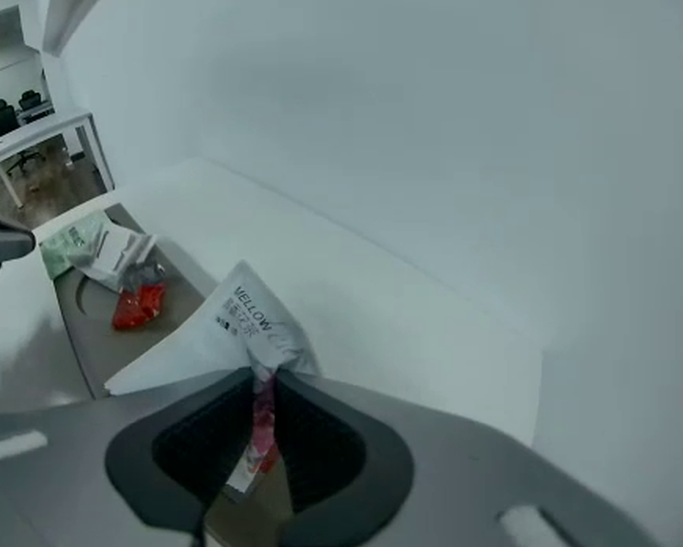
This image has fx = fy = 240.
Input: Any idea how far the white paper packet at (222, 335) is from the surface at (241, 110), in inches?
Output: 17 inches
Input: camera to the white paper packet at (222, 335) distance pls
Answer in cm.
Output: 11 centimeters
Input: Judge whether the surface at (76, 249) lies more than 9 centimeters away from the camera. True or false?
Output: true
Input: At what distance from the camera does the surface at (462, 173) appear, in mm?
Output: 265 millimeters
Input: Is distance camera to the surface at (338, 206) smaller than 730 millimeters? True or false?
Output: true
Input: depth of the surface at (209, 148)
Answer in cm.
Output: 45 centimeters
